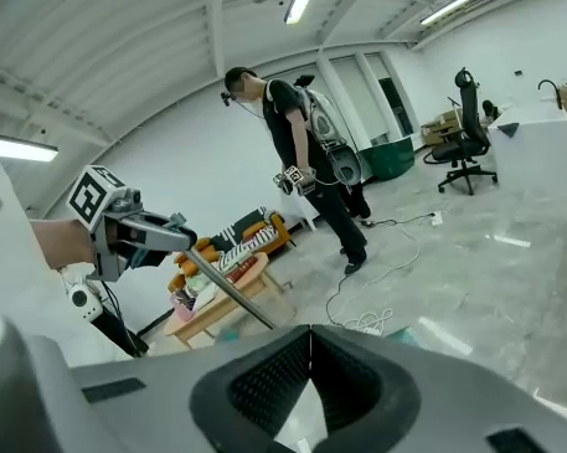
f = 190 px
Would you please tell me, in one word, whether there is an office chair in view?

Yes

Any idea how far the spot at (428, 269) is from the rod seen at (227, 287)? In centimetres, please.

119.7 cm.

the depth at the spot at (467, 320)? In centimetres, please.

54.6 cm.

does the camera sit more than 200 cm from the spot at (365, 147)
Yes or no?

Yes.

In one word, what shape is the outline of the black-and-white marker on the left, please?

Square

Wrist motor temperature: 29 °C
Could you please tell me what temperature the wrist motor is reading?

The wrist motor is reading 29 °C.

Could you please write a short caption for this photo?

A person wearing a backpack stands in a bright white room, seen from a tilted gripper camera.

